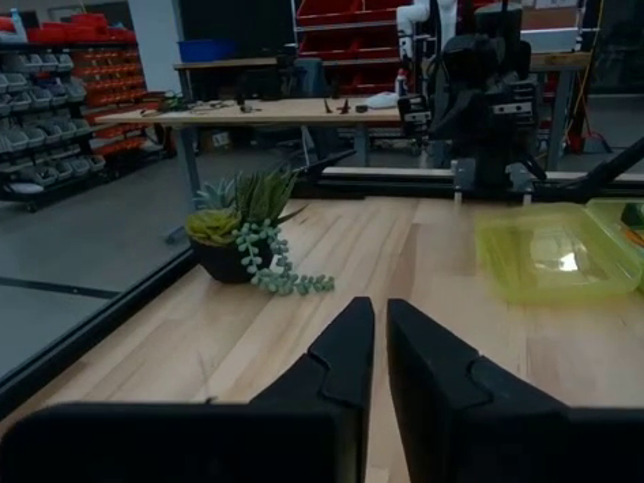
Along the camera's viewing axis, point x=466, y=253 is 0.543 m out.
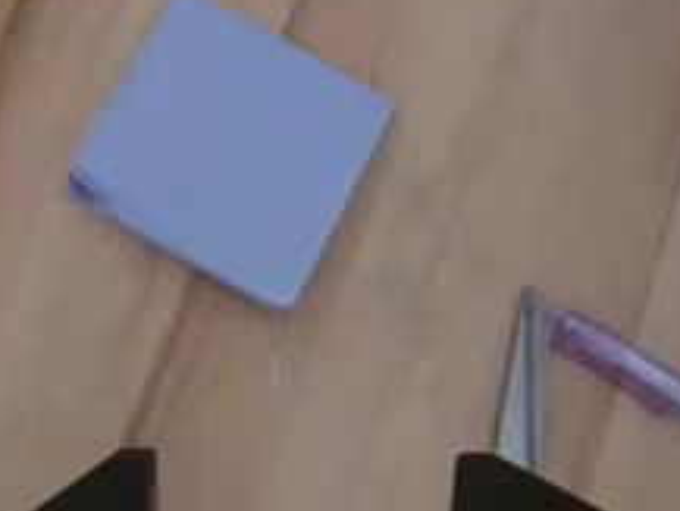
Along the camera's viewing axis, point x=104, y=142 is 0.301 m out.
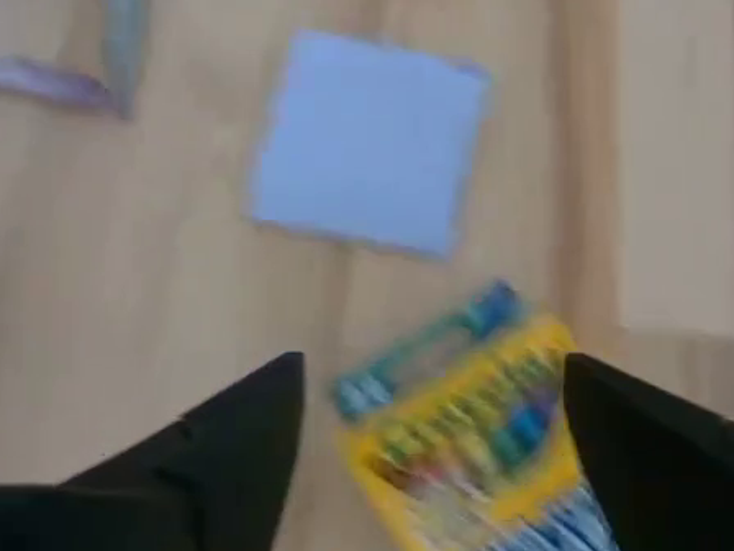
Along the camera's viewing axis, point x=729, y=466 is 0.060 m out.
